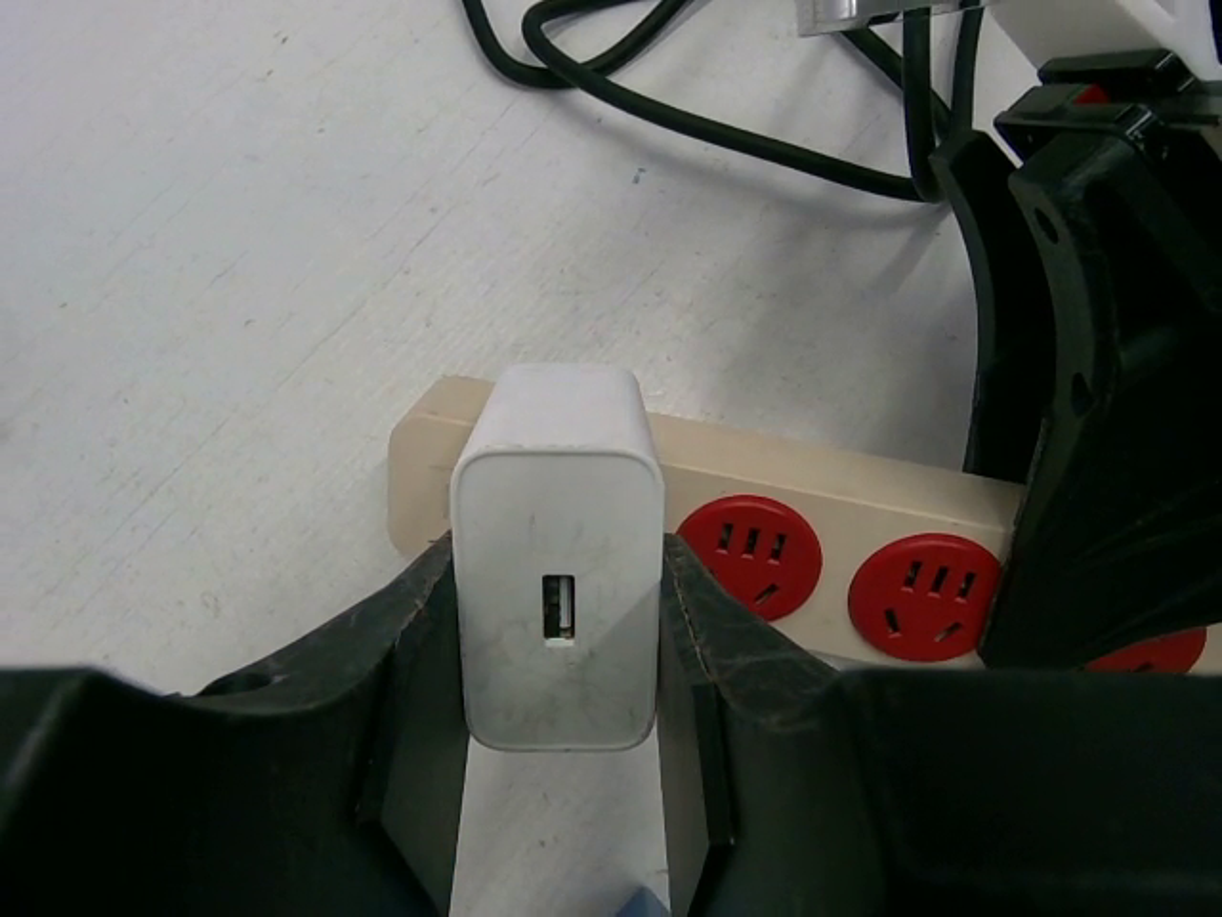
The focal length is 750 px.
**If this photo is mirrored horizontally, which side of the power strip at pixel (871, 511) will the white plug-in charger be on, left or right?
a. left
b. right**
b

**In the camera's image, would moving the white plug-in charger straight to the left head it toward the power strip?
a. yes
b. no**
b

